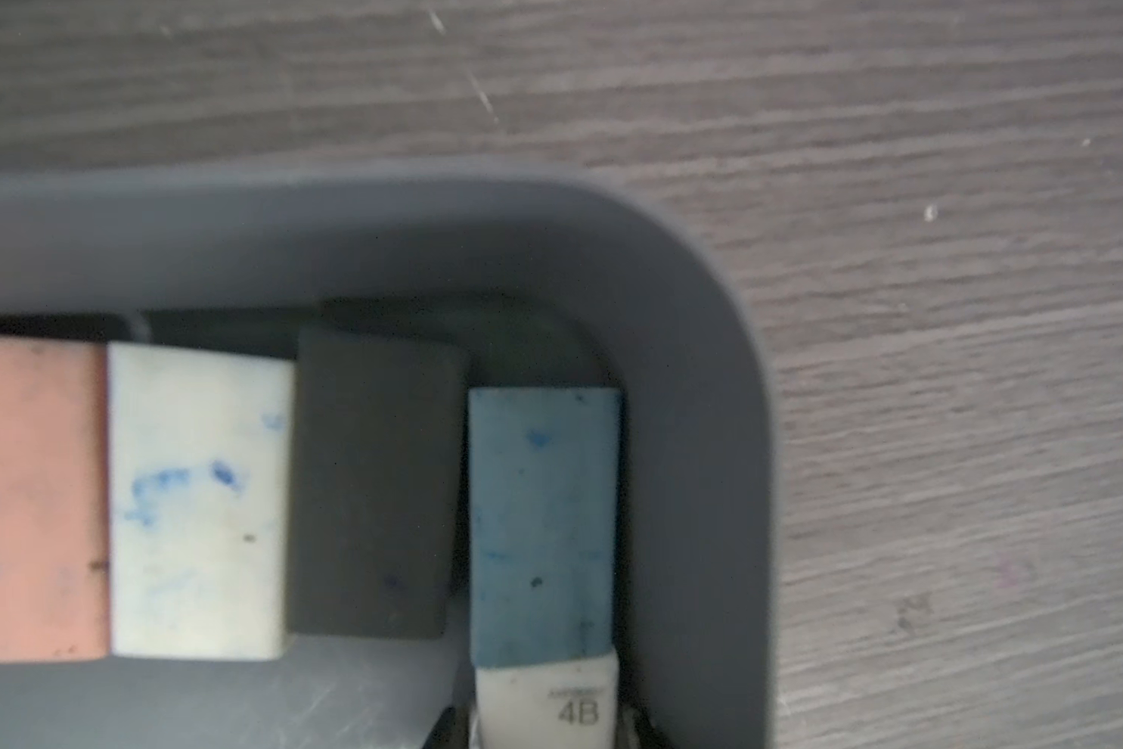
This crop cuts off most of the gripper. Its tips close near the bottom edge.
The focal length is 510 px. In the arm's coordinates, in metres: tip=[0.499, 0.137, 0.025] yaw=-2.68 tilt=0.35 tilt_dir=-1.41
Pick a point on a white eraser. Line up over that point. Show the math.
White eraser: at (547, 737)
Where the gripper would land: (560, 727)
Offset right in the picture ≈ -0.003 m
Offset up in the picture ≈ 0.004 m
Picture right, in the arm's axes = (cos(yaw), sin(yaw)) = (cos(-2.68), sin(-2.68)) = (-0.895, -0.445)
Picture up, in the arm's axes = (-sin(yaw), cos(yaw)) = (0.445, -0.895)
Move = offset right · picture right + offset up · picture up = -0.003 · (-0.895, -0.445) + 0.004 · (0.445, -0.895) = (0.004, -0.002) m
Target = tip + move = (0.499, 0.137) + (0.004, -0.002) = (0.503, 0.135) m
Length of the move = √(0.004² + (-0.002)²) = 0.004 m
Lined up before moving (within 0.02 m)? 0.004 < 0.02, so yes
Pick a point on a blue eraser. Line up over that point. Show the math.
Blue eraser: at (543, 523)
Where the gripper would land: (560, 727)
Offset right in the picture ≈ -0.004 m
Offset up in the picture ≈ 0.038 m
Picture right, in the arm's axes = (cos(yaw), sin(yaw)) = (cos(-2.68), sin(-2.68)) = (-0.895, -0.445)
Picture up, in the arm's axes = (-sin(yaw), cos(yaw)) = (0.445, -0.895)
Move = offset right · picture right + offset up · picture up = -0.004 · (-0.895, -0.445) + 0.038 · (0.445, -0.895) = (0.020, -0.032) m
Target = tip + move = (0.499, 0.137) + (0.020, -0.032) = (0.519, 0.105) m
Length of the move = √(0.020² + (-0.032)²) = 0.038 m
Lined up before moving (within 0.02 m)? 0.038 ≥ 0.02, so no
